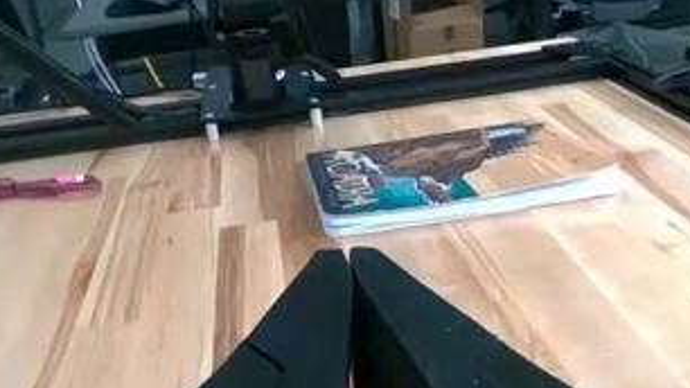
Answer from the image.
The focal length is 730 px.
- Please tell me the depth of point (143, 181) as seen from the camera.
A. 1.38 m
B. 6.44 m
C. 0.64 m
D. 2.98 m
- C
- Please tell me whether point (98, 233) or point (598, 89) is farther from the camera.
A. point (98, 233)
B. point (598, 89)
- B
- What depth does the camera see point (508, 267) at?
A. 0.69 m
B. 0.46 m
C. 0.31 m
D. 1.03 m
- B
